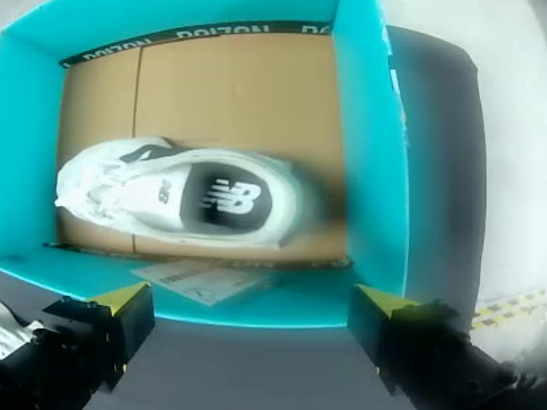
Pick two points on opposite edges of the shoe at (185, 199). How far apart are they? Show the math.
Real span ~ 8.2 cm
Edge pixels: (179, 243), (193, 149)
Span in the image = sqrt((193 - 179)**2 + (243 - 149)**2) = 95 px
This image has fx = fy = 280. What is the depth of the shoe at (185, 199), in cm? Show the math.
Depth = focal length * real span / span in the image = 280 * 8.2 / 95 = 24.2 cm
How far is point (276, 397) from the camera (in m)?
0.30
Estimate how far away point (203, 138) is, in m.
0.31
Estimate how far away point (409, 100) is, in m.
0.29
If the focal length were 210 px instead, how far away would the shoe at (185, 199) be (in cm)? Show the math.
Depth = focal length * real span / span in the image = 210 * 8.2 / 95 = 18.1 cm
